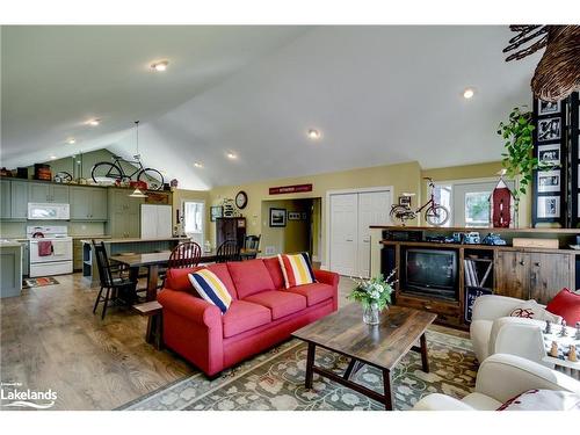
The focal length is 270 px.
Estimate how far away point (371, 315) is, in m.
2.232
